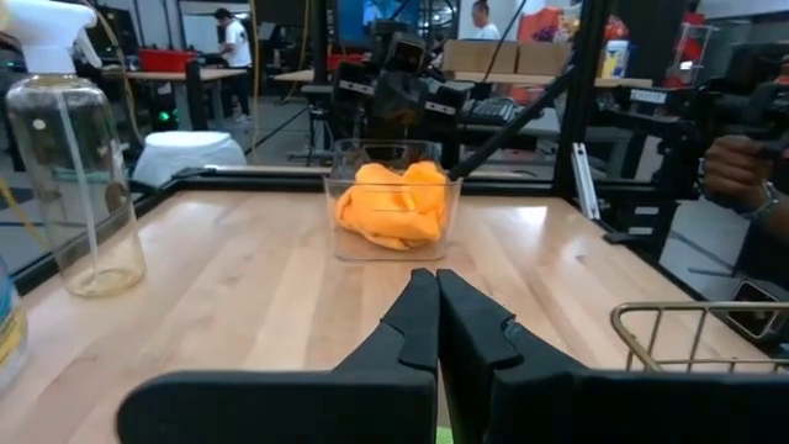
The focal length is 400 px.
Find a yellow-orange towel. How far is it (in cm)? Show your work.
Pixel: (392, 205)
Edge pixels: (337, 205), (445, 205)
Size in the image = 445 - 337 = 108 px
Actual size ~ 14.3 cm
Depth = focal length * actual size / size in the image = 400 * 14.3 / 108 = 53.0 cm
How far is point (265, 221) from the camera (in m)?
0.626
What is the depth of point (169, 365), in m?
0.325
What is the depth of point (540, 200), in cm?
77.3
